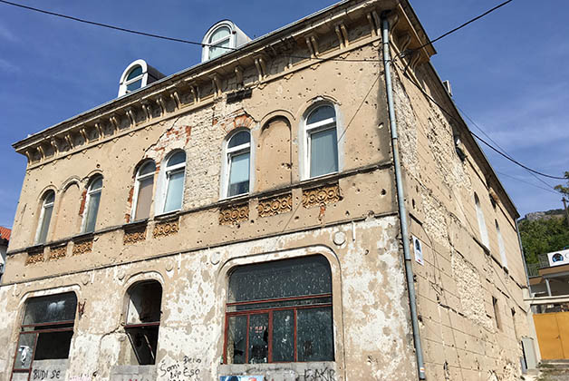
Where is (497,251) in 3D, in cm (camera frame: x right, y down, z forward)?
(743, 213, 1589)

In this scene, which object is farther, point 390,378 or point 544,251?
point 544,251

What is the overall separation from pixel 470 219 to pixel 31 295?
1254cm

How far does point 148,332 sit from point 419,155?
7631mm

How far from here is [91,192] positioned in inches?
530

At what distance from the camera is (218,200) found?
10.3 m

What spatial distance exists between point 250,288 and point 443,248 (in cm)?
414

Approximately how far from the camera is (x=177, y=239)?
10.6 meters

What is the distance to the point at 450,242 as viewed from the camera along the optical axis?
10.2 meters

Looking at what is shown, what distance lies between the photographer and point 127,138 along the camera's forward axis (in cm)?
1305

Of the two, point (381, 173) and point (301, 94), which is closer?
point (381, 173)

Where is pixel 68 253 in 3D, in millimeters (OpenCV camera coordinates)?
(-5990, 1745, 12641)

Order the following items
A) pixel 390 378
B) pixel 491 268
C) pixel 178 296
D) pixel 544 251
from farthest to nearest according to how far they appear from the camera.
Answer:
pixel 544 251 → pixel 491 268 → pixel 178 296 → pixel 390 378

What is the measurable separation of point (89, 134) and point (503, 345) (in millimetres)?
13542

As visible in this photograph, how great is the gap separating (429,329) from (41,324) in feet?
34.2

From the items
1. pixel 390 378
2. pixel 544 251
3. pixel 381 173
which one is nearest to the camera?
pixel 390 378

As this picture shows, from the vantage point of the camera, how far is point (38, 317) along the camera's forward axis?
12.7 m

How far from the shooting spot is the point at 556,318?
59.4ft

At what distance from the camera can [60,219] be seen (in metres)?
13.7

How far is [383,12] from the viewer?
30.9 ft

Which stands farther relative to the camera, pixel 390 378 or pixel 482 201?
pixel 482 201

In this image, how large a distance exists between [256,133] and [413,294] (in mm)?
5083

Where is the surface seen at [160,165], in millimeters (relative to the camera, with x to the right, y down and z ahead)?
(-3237, -652, 11938)
